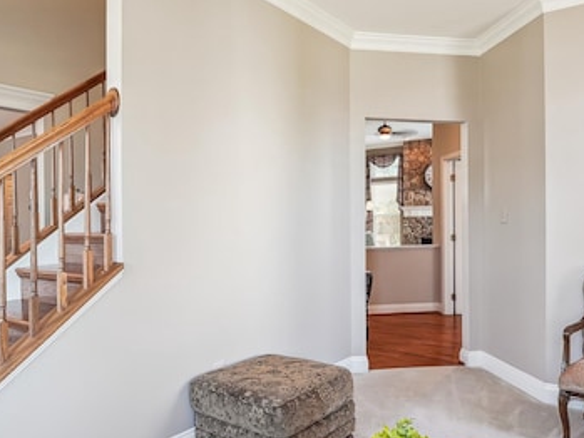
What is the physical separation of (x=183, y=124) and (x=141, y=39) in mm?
479

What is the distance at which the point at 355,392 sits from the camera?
3.90 m

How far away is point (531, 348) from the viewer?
3.82 metres

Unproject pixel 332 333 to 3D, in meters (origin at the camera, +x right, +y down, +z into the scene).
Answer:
(0.32, 0.90, 4.20)

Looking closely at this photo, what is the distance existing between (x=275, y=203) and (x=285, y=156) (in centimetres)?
35

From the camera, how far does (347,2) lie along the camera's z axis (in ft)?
12.3

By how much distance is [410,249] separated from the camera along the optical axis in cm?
726

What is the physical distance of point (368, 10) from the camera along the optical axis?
3.88 m

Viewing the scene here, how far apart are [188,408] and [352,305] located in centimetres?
187

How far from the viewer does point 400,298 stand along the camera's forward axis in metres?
7.25

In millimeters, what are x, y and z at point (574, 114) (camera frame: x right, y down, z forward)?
(1921, -712, 3488)

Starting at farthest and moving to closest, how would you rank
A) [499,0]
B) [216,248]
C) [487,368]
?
[487,368]
[499,0]
[216,248]

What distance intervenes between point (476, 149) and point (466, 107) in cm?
38

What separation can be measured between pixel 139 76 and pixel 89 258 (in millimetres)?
919

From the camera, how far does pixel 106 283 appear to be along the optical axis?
250cm

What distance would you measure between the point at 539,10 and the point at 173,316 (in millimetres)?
3169

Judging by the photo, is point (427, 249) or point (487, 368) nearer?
point (487, 368)

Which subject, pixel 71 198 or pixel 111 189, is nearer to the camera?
pixel 111 189

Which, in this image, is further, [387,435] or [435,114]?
[435,114]

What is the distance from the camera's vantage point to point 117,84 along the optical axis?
256 cm

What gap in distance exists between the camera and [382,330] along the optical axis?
6.11 metres

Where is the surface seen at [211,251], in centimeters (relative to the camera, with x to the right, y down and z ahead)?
(-46, 18, 307)

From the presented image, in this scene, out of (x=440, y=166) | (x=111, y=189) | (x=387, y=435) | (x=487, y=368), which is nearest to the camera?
(x=387, y=435)
